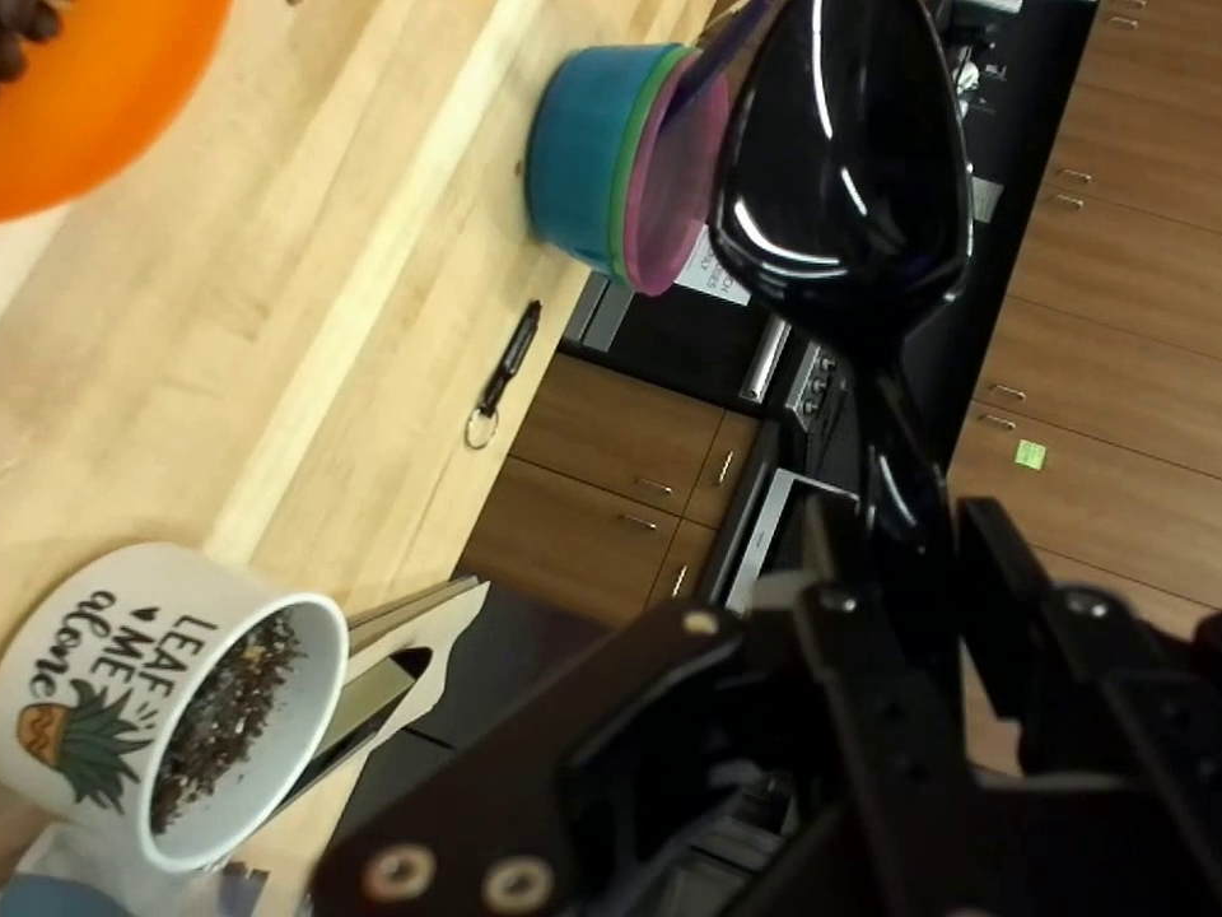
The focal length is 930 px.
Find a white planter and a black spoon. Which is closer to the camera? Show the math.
White planter: at (119, 637), depth ≈ 24.1 cm
Black spoon: at (838, 153), depth ≈ 16.6 cm
Comparison: 16.6 < 24.1
Closer: black spoon
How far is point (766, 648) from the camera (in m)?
0.12
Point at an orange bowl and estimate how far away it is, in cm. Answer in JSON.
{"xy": [130, 129], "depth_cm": 17.9}
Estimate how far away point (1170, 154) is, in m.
2.38
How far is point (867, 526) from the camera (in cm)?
15.7
